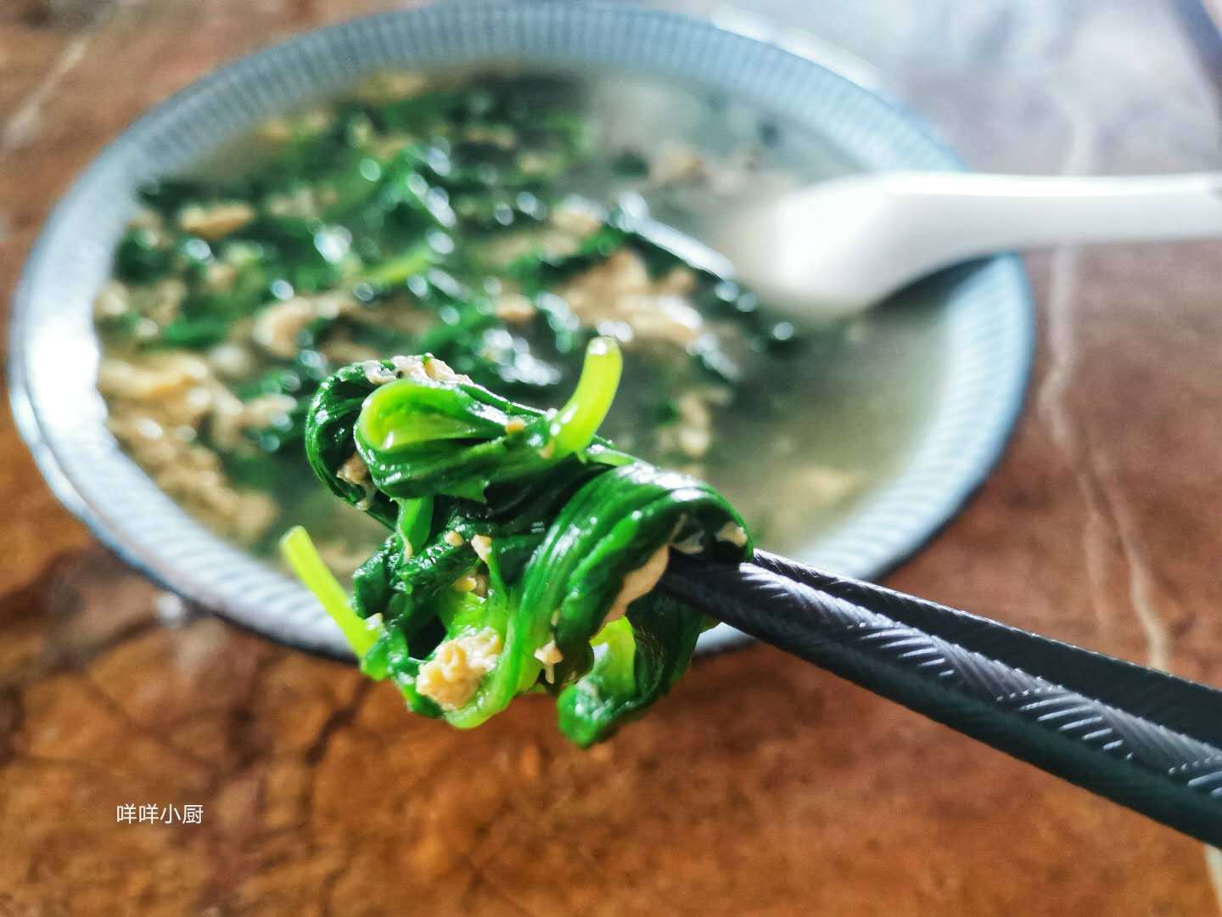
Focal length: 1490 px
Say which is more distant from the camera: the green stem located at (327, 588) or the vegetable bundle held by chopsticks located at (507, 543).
green stem
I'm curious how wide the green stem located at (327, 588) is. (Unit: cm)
0.3
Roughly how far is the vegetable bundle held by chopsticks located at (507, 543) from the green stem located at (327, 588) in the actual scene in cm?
3.6
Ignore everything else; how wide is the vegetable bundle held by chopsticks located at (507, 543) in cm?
4.6
